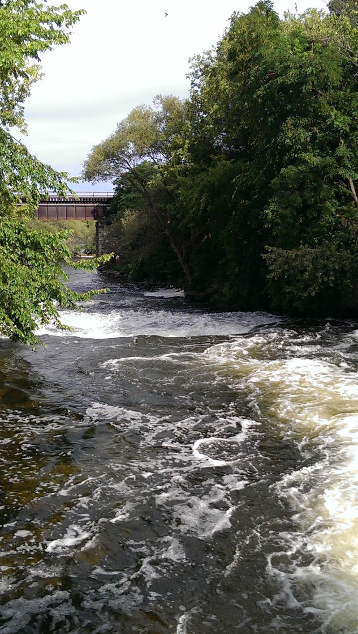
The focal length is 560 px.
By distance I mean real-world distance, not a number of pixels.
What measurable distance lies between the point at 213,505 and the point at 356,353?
24.8ft

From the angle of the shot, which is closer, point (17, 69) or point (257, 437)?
point (257, 437)

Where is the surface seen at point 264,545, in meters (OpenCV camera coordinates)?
(0.78, 2.08, 5.01)

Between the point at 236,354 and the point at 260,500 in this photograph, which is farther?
the point at 236,354

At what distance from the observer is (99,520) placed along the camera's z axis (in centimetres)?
548

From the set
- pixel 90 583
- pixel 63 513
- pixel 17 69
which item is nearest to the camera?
pixel 90 583

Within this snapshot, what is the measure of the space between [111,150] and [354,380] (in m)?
25.5

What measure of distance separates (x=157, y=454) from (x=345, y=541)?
2.88m

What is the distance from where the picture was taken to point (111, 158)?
3281 cm

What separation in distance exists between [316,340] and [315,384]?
14.4 ft

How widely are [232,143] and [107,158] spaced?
38.2ft

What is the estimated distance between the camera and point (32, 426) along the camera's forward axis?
8316 mm

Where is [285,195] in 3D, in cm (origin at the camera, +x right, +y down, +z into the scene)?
(309, -349, 1649)

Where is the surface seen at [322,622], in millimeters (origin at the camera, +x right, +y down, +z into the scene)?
(1049, 2235, 3998)

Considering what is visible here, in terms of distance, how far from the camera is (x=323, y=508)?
5582 millimetres

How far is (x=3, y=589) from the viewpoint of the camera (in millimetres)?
4437

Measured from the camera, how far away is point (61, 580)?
4.57m

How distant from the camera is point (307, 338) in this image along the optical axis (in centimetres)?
1459

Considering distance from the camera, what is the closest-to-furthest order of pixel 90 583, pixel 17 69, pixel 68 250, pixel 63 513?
pixel 90 583, pixel 63 513, pixel 68 250, pixel 17 69

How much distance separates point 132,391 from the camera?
33.4ft

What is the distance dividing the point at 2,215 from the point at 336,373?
21.8 feet

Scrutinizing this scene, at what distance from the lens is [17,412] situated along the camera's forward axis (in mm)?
9026

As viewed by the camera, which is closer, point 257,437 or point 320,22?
point 257,437
